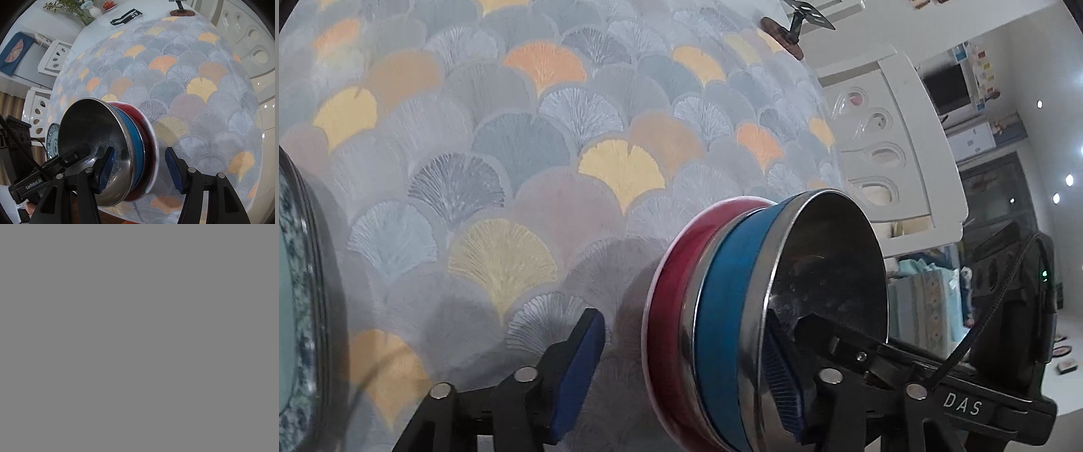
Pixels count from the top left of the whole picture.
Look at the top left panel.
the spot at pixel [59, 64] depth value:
53.7 centimetres
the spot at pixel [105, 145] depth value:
14.5 centimetres
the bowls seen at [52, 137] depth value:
30.9 centimetres
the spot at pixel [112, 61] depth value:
24.8 centimetres
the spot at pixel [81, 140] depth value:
13.7 centimetres
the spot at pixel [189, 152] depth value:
14.2 centimetres
